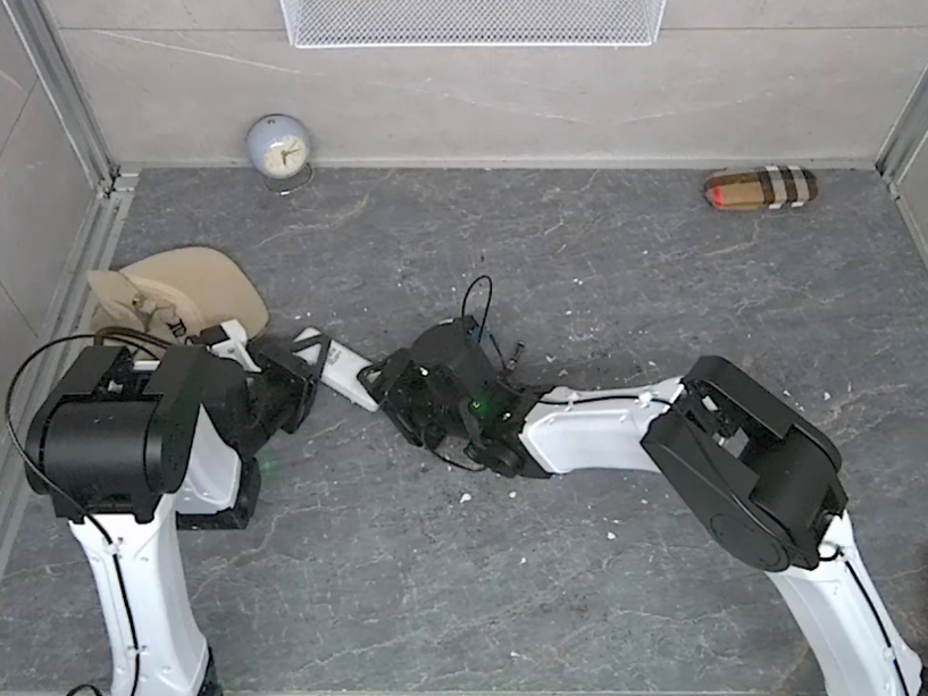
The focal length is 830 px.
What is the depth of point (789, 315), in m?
1.069
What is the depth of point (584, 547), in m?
0.876
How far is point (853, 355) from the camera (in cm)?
103.2
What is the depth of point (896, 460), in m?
0.943
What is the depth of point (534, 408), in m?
0.750
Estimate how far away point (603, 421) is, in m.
0.650
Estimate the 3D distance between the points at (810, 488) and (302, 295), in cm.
69.3
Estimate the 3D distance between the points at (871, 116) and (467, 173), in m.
0.597
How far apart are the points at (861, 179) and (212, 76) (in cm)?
95.5
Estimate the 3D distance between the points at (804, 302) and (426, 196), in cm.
53.4
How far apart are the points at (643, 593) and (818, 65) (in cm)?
73.0
